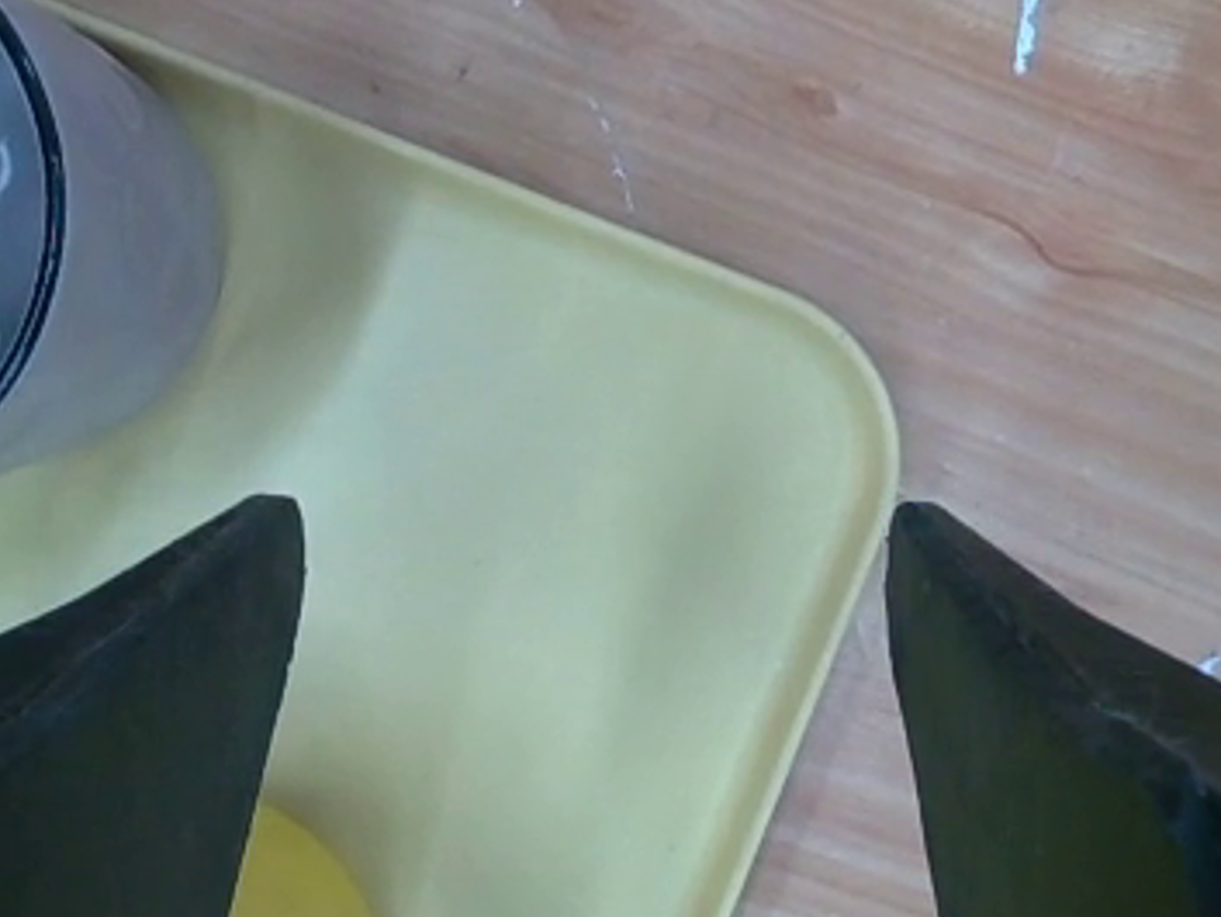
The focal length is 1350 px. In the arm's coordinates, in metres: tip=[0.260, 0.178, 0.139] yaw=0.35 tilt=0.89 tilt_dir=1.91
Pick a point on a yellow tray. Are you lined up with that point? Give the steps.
Yellow tray: at (582, 458)
Spot straight below the gripper: (602, 473)
Error right in the image ≈ -0.004 m
Error up in the image ≈ 0.004 m
Image right, in the arm's axes = (cos(yaw), sin(yaw)) = (cos(0.35), sin(0.35)) = (0.939, 0.343)
Image up, in the arm's axes = (-sin(yaw), cos(yaw)) = (-0.343, 0.939)
Move = error right × image right + error up × image up = -0.004 × (0.939, 0.343) + 0.004 × (-0.343, 0.939) = (-0.005, 0.002) m
New position = tip + move = (0.260, 0.178) + (-0.005, 0.002) = (0.255, 0.180) m
Distance to move = √((-0.005)² + 0.002²) = 0.005 m
Lined up (within 0.02 m)? 0.005 < 0.02, so yes
